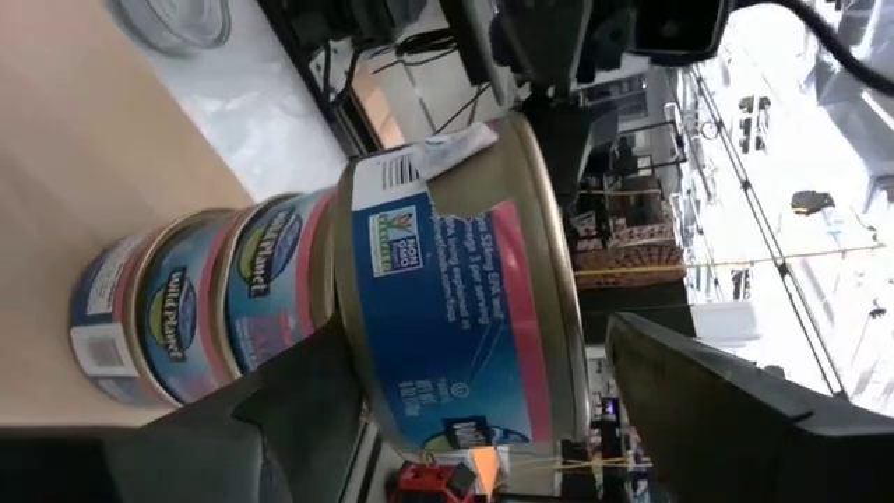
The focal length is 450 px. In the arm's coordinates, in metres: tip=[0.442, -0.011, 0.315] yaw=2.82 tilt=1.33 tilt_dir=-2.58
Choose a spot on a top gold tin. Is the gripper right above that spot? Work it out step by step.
Top gold tin: at (461, 295)
Going straight down, the gripper lands at: (169, 366)
Gap right in the picture ≈ -0.023 m, after correcting for the viewing angle (in raw pixels, the point is right of the landing spot)
Gap up in the picture ≈ 0.000 m
Picture right, in the arm's axes = (cos(yaw), sin(yaw)) = (cos(2.82), sin(2.82)) = (-0.949, 0.316)
Picture up, in the arm's axes = (-sin(yaw), cos(yaw)) = (-0.316, -0.949)
Move = gap right × picture right + gap up × picture up = -0.023 × (-0.949, 0.316) + 0.000 × (-0.316, -0.949) = (0.022, -0.007) m
Target = tip + move = (0.442, -0.011) + (0.022, -0.007) = (0.464, -0.018) m
Length of the move = √(0.022² + (-0.007)²) = 0.023 m
Lined up (within 0.02 m)? 0.023 ≥ 0.02, so no
